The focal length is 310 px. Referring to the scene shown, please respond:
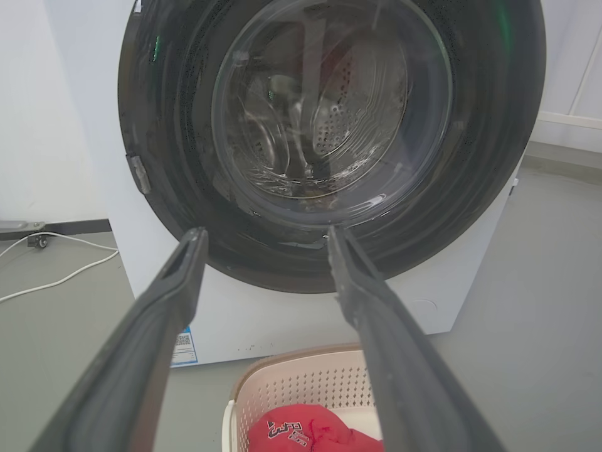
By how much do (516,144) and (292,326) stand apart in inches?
18.22

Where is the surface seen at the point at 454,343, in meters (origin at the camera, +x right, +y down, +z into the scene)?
(0.336, 0.255, 0.701)

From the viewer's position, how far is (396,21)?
354 millimetres

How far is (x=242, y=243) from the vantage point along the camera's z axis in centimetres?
44.7

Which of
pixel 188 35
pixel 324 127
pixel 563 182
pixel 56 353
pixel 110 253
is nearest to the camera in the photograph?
pixel 188 35

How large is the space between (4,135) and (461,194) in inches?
46.90

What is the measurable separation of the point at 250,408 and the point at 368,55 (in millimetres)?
543

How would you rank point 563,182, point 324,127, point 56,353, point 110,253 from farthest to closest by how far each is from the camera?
point 563,182
point 110,253
point 56,353
point 324,127

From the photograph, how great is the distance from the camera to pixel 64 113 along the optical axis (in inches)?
31.76

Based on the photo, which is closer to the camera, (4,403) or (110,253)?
(4,403)

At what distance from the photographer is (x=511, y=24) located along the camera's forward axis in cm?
33.7

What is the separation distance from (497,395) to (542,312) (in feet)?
0.96

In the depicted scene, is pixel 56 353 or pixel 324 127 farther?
pixel 56 353

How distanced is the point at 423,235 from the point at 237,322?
13.99 inches

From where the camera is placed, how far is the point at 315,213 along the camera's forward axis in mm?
492

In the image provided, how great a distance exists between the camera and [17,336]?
2.258 ft

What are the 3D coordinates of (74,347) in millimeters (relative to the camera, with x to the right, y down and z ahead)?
(-527, 285, 672)

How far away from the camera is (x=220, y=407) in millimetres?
575

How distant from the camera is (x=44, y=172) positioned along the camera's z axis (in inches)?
35.63

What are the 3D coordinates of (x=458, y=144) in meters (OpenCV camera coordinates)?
(0.210, -0.110, 0.424)

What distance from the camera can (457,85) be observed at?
1.263ft

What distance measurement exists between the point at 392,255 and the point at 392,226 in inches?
1.81
